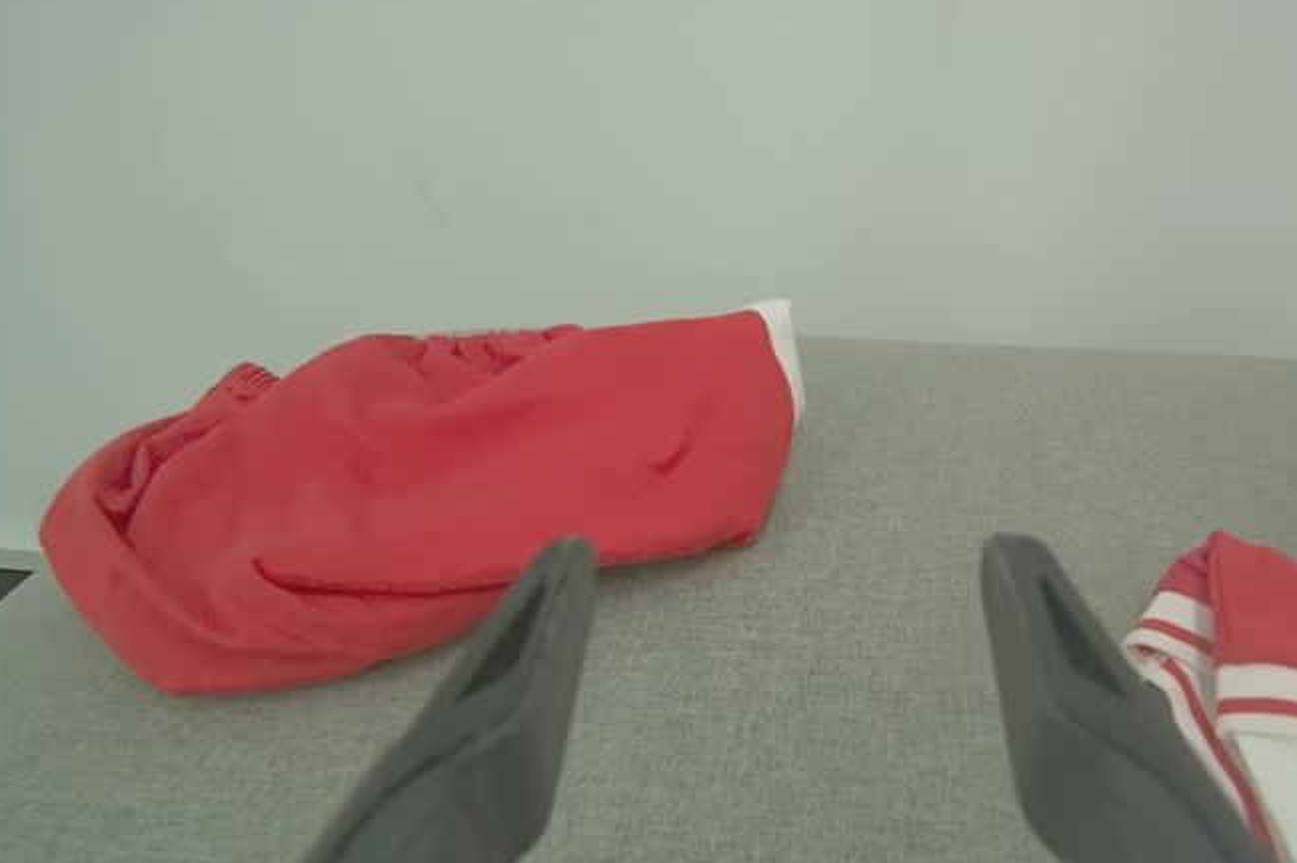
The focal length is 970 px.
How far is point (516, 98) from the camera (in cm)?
57.4
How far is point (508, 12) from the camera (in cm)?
55.0
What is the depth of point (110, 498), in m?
0.286
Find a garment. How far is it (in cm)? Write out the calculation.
Pixel: (300, 526)
Endpoints: (56, 575), (799, 402)
Apparent size = √((799 − 56)² + (575 − 402)²) = 763 px
Real size ≈ 22.3 cm
Depth = focal length × real size / apparent size = 970 × 22.3 / 763 = 28.3 cm
